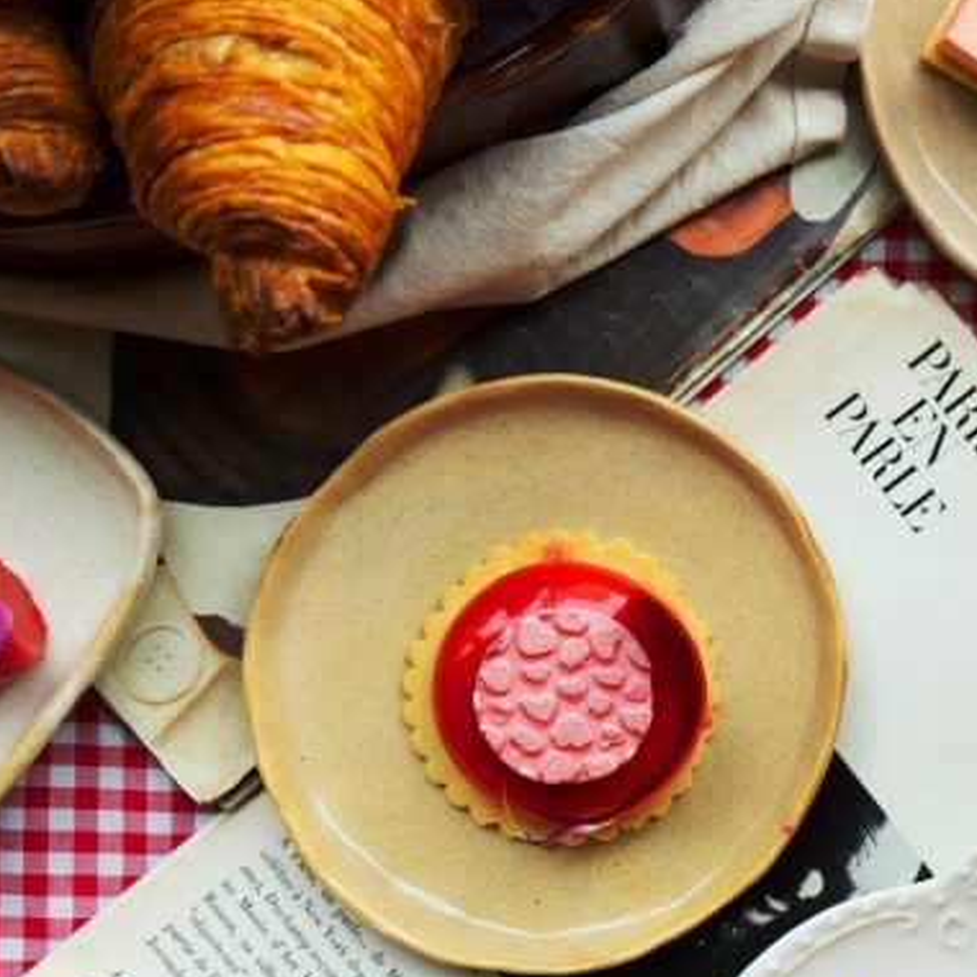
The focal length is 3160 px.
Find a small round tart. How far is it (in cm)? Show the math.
Location: (561, 690)
Edge pixels: (494, 829), (631, 546)
Size in pixels = √((631 - 494)² + (829 - 546)²) = 314 px
Physical size ≈ 8.2 cm
Distance from the camera = focal length × physical size / size in pixels = 3160 × 8.2 / 314 = 82.5 cm
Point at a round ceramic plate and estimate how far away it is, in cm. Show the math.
Location: (425, 551)
Edge pixels: (322, 880), (749, 458)
Size in pixels = √((749 - 322)² + (880 - 458)²) = 600 px
Physical size ≈ 15.9 cm
Distance from the camera = focal length × physical size / size in pixels = 3160 × 15.9 / 600 = 83.7 cm
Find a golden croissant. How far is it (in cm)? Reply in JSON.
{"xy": [278, 70], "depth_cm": 67.5}
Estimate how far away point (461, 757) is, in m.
0.824
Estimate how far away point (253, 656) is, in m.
0.822
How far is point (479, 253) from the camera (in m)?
0.810
